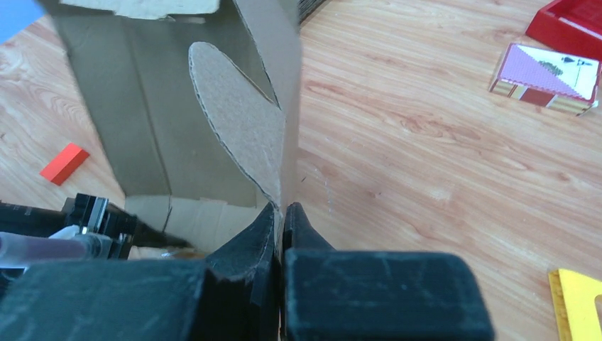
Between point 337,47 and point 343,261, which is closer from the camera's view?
point 343,261

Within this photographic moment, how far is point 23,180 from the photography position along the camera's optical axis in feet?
1.232

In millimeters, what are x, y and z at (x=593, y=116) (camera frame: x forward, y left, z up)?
(318, -311, 55)

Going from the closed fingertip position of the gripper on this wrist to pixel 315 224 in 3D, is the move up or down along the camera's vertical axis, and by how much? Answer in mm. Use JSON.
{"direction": "down", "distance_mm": 37}

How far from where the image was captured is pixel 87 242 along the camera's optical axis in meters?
0.163

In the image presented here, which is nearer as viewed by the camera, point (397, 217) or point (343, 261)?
point (343, 261)

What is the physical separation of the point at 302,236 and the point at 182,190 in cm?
21.0

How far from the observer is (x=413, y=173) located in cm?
31.2

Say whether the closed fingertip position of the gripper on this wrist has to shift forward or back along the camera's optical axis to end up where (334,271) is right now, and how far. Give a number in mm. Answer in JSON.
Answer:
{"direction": "back", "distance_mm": 117}

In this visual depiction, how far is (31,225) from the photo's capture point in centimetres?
17.9

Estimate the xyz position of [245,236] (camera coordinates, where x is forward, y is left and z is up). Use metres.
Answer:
(0.095, 0.016, -0.021)

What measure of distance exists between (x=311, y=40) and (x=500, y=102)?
25.4 cm

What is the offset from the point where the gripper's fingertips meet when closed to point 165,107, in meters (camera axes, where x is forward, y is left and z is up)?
(0.063, 0.087, 0.061)

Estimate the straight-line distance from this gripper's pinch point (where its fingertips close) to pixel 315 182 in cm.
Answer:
17.4

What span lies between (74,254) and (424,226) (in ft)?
0.876

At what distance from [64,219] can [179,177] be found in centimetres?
8.8

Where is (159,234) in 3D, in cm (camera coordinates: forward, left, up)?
(24.6, 11.2, -5.3)

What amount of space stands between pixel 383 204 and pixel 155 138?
0.700 ft

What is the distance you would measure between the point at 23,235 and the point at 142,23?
0.131 m

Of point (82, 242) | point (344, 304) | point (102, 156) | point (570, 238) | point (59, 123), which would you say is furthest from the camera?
point (59, 123)

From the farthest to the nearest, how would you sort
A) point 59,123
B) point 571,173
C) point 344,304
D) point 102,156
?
point 59,123 > point 102,156 > point 571,173 > point 344,304

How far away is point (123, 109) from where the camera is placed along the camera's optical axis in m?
0.216

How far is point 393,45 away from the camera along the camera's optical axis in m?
0.409

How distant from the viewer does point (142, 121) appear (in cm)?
22.2

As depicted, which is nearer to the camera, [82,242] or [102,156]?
[82,242]

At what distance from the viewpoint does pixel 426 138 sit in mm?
331

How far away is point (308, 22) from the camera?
0.455 metres
